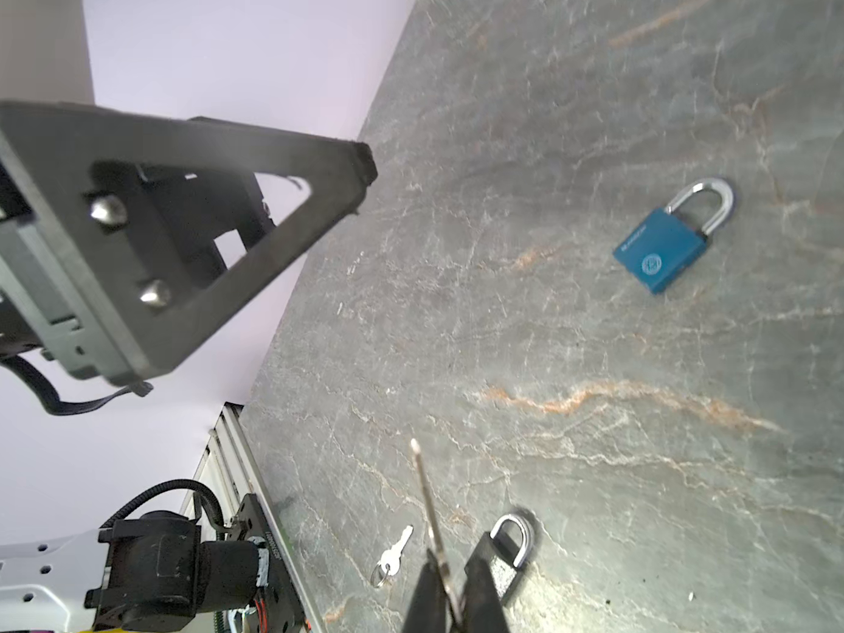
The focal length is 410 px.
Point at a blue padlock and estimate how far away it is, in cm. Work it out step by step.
Position in the image: (661, 247)
Edges: (659, 208), (702, 251)
Span in pixels = √((702 - 659)² + (251 - 208)²) = 61 px
Actual span ≈ 3.4 cm
Distance from the camera = focal length · actual span / span in pixels = 410 · 3.4 / 61 = 22.9 cm
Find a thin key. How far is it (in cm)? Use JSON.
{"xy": [390, 558], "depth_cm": 32.6}
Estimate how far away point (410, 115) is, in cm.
51.3
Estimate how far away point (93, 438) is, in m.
0.617
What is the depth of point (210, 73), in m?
0.537
